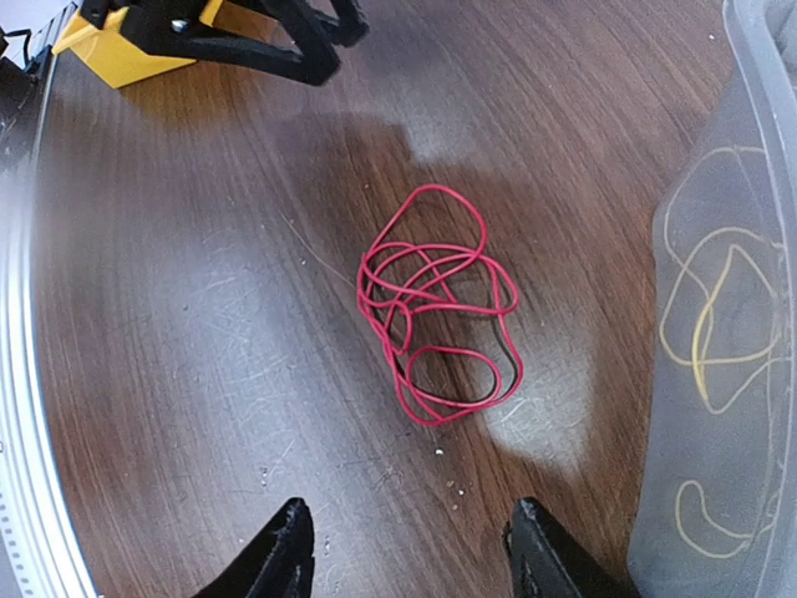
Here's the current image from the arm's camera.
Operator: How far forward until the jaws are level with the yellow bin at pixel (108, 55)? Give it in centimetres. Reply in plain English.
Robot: The fingertips would draw level with the yellow bin after a forward move of 23.8 centimetres.
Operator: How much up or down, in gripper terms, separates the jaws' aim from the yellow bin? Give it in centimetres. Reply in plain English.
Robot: The gripper's vertical error to the yellow bin, expressed in its own frame, is 16.7 centimetres up.
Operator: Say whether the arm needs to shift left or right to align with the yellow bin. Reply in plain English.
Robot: Relative to the gripper, the yellow bin is on the left.
